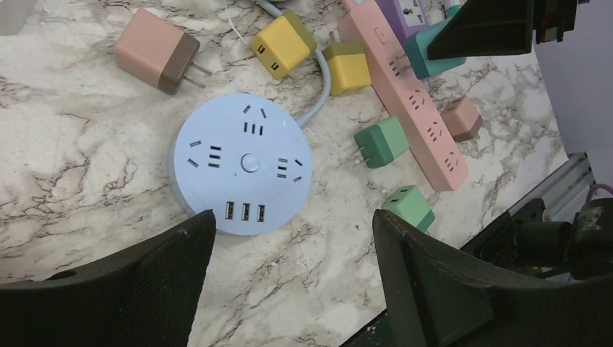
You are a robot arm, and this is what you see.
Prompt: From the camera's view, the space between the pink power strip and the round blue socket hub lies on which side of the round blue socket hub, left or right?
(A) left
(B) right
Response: B

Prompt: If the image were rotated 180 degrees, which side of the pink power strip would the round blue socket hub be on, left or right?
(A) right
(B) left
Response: A

